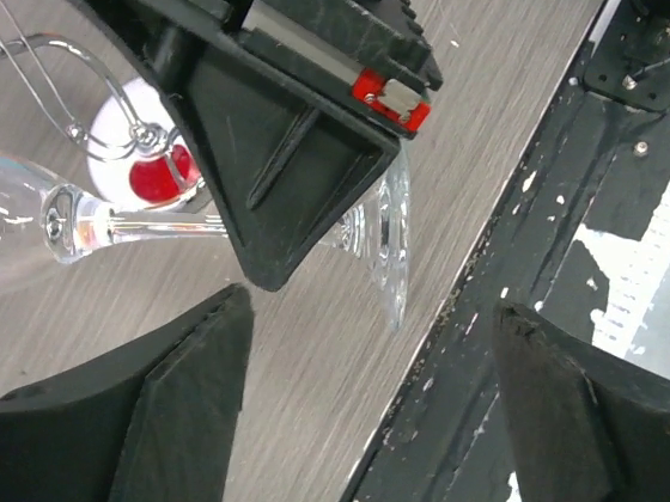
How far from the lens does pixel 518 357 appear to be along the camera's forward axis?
0.125m

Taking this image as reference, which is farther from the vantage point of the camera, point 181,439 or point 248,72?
point 248,72

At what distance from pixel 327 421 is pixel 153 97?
329mm

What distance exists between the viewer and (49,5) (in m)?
0.574

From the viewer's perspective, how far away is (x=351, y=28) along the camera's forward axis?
0.366 ft

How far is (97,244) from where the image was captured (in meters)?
0.186

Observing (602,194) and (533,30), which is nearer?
(602,194)

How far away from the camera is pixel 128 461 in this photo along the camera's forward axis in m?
0.085

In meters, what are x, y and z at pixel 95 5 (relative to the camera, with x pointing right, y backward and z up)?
(-0.055, -0.123, 0.057)

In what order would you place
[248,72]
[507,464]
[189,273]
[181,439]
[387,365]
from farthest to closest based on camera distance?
[189,273] → [387,365] → [507,464] → [248,72] → [181,439]

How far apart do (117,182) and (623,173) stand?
43.6cm

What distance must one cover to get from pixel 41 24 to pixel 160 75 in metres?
0.549

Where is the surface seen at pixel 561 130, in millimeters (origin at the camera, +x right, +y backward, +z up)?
(184, -403, 98)

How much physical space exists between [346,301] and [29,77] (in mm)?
420

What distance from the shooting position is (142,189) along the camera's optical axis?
1.583 feet

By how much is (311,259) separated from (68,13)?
0.385m

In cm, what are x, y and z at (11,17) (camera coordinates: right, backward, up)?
(-34.2, -57.6, 24.9)

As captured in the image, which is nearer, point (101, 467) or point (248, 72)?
point (101, 467)

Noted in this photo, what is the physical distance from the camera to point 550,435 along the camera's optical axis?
0.334 ft

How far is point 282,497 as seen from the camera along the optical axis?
416 mm

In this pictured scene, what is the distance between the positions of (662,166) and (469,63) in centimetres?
17.7

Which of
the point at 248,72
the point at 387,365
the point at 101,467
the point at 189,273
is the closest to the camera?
the point at 101,467

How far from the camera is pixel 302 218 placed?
0.547 feet
